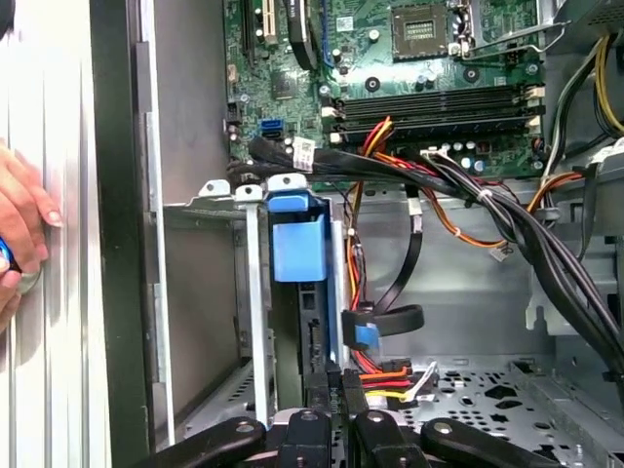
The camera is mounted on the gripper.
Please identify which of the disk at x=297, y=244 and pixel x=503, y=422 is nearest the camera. the disk at x=297, y=244
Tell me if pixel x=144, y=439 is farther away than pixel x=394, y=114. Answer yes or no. no
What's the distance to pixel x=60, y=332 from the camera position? 0.369 metres
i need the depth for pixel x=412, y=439 0.104 metres
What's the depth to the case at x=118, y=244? 0.167 metres
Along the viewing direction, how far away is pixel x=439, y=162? 0.263 metres
